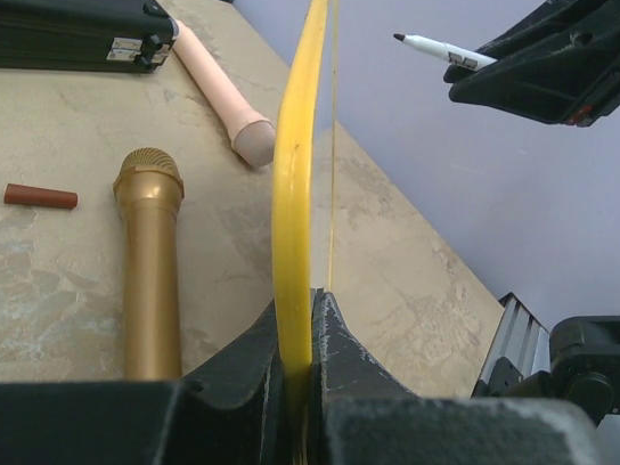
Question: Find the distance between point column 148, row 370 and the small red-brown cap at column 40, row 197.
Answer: 0.14 m.

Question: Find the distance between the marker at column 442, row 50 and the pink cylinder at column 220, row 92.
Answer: 0.30 m.

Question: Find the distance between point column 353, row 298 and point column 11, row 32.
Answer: 0.36 m.

